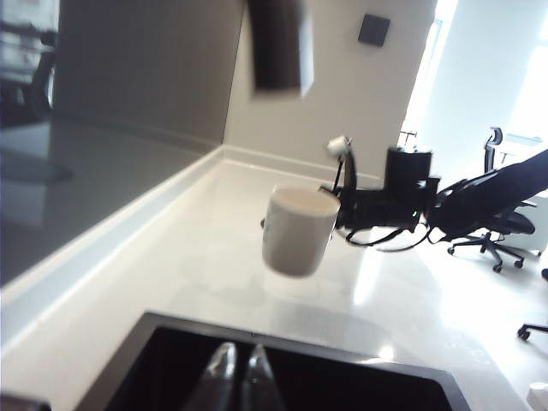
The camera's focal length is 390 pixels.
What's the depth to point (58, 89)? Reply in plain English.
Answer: The estimated depth of point (58, 89) from the camera is 43.3 centimeters.
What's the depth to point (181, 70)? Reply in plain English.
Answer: The estimated depth of point (181, 70) from the camera is 80.5 centimeters.
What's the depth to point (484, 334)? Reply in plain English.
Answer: The estimated depth of point (484, 334) from the camera is 207.2 centimeters.
